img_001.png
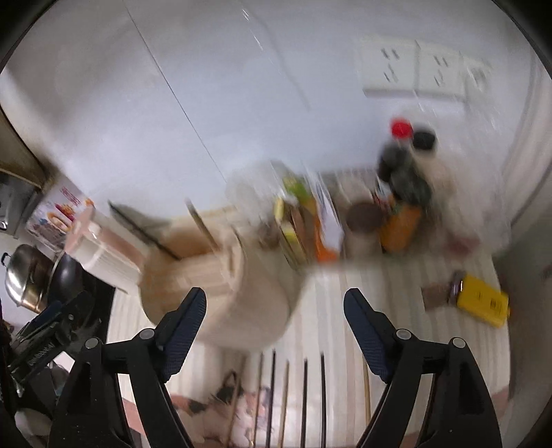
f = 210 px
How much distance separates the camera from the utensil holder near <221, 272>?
200 millimeters

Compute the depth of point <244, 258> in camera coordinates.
206 millimeters

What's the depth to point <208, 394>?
303 millimeters

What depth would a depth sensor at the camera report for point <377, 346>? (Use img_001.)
68 millimeters

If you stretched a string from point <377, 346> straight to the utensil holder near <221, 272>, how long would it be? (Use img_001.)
161 millimeters

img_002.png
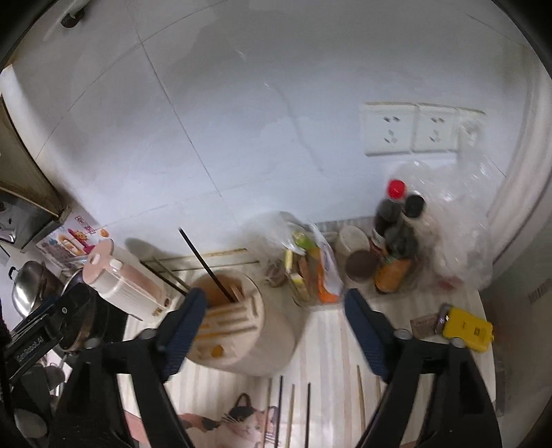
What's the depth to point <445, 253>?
288 millimeters

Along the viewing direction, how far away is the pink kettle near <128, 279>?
358 millimeters

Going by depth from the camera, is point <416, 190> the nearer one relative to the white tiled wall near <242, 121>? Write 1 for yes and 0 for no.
0

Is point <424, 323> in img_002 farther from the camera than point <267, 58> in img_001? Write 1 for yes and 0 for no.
1

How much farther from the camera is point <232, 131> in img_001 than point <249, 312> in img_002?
54 millimeters

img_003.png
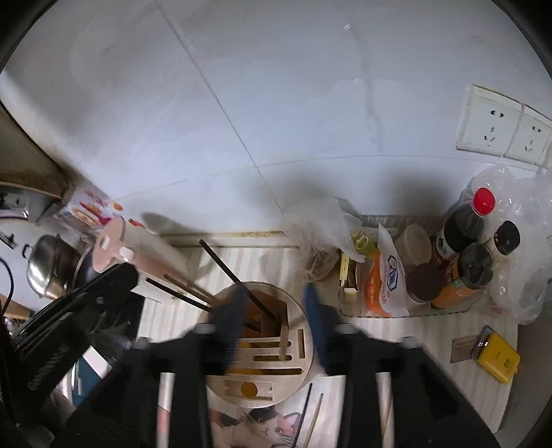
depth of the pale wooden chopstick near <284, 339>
192 millimeters

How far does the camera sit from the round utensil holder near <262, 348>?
194 millimeters

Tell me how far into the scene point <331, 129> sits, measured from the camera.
202 millimeters

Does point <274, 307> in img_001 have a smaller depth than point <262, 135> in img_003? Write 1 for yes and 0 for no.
0

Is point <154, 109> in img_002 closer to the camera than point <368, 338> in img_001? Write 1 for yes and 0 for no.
0

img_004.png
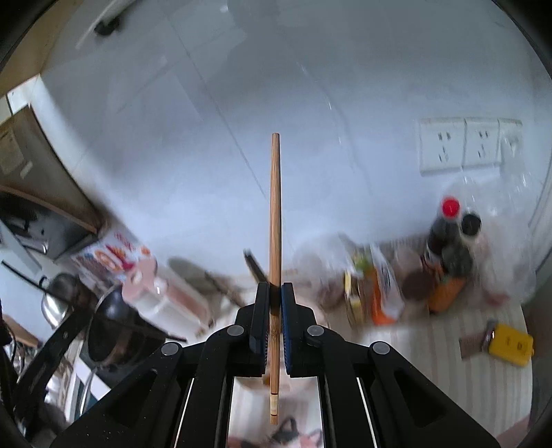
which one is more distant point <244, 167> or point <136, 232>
point <136, 232>

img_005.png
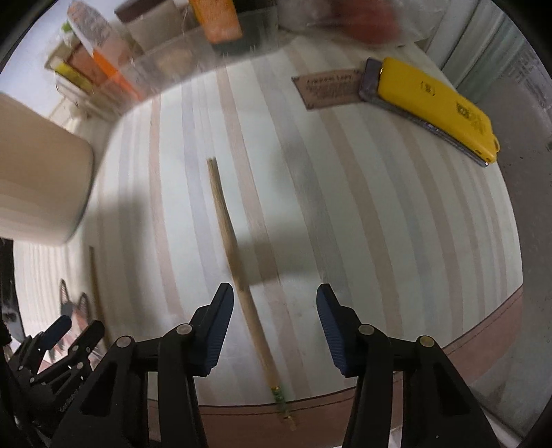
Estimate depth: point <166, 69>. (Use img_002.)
193 millimeters

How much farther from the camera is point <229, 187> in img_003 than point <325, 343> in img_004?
253 millimeters

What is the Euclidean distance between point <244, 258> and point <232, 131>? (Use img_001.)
213 millimeters

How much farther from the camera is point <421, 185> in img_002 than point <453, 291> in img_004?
66 millimeters

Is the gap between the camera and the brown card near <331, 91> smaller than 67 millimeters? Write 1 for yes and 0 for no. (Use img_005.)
0

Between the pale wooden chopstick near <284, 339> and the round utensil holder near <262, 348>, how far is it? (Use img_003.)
25 millimeters

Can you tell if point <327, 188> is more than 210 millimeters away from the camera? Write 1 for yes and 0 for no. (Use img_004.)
1

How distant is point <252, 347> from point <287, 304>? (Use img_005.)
45 millimeters

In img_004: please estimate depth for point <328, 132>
258 millimeters

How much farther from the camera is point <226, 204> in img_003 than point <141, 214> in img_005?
202 millimeters

